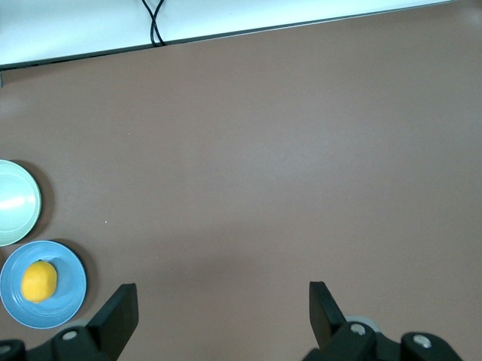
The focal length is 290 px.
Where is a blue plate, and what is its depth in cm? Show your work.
Pixel: (68, 289)
Opposite edges: (43, 241), (43, 329)
Size in the image = 329 - 241 = 88 px
Physical size: about 19.7 cm
Depth = focal length * physical size / size in the image = 290 * 19.7 / 88 = 64.9 cm
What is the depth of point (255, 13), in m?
0.656
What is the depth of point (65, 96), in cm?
67.8
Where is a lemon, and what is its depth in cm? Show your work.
Pixel: (38, 281)
Opposite edges: (39, 261), (39, 302)
Size in the image = 302 - 261 = 41 px
Physical size: about 8.7 cm
Depth = focal length * physical size / size in the image = 290 * 8.7 / 41 = 61.5 cm
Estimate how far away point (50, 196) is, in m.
0.677
